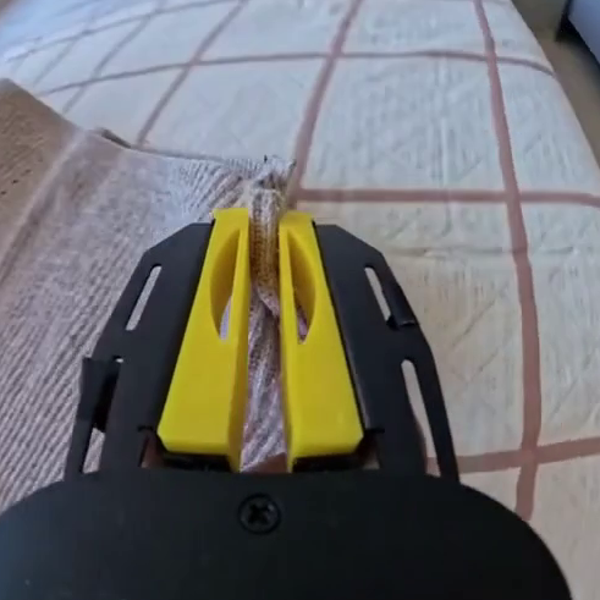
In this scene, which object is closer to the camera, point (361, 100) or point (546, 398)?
point (546, 398)

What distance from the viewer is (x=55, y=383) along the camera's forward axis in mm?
220

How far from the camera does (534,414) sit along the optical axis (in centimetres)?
18.3

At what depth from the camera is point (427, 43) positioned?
300mm

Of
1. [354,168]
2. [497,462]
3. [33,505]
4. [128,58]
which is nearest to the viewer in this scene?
[33,505]

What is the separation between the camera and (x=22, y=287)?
0.825 ft

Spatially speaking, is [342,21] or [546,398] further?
[342,21]

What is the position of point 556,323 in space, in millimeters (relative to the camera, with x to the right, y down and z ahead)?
(176, 20, 198)

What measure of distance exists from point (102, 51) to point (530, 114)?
24.00 inches

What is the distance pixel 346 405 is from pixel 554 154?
314 millimetres

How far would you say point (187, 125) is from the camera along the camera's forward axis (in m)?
0.303

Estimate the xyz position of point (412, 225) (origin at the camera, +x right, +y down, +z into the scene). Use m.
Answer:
(0.082, -0.052, 0.237)

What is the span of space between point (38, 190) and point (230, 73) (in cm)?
24.6

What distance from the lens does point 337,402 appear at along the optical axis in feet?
0.226

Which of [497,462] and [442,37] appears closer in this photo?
[497,462]

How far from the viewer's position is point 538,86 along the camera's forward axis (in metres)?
0.267

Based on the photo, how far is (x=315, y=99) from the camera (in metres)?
0.290

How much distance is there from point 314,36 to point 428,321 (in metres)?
0.347

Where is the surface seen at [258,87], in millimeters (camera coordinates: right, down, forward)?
(-40, -219, 308)

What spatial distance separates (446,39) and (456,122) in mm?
146

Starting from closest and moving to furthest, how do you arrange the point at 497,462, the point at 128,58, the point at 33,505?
the point at 33,505 → the point at 497,462 → the point at 128,58

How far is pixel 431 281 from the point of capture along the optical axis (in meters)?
0.222

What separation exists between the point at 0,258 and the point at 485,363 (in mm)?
433
